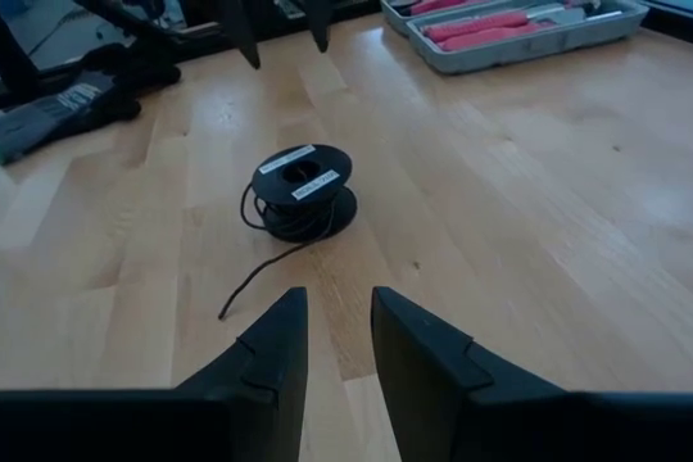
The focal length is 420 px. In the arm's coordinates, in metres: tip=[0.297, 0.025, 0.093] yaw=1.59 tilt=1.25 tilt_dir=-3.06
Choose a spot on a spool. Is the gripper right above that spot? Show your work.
Spool: pixel (300, 190)
Spot straight below the gripper: (371, 460)
Offset right in the picture ≈ -0.023 m
Offset up in the picture ≈ 0.148 m
Picture right, in the arm's axes = (cos(yaw), sin(yaw)) = (cos(1.59), sin(1.59)) = (-0.019, 1.000)
Picture up, in the arm's axes = (-sin(yaw), cos(yaw)) = (-1.000, -0.019)
Move = offset right · picture right + offset up · picture up = -0.023 · (-0.019, 1.000) + 0.148 · (-1.000, -0.019) = (-0.148, -0.026) m
Target = tip + move = (0.297, 0.025) + (-0.148, -0.026) = (0.149, -0.001) m
Length of the move = √((-0.148)² + (-0.026)²) = 0.150 m
Lined up (within 0.02 m)? 0.150 ≥ 0.02, so no
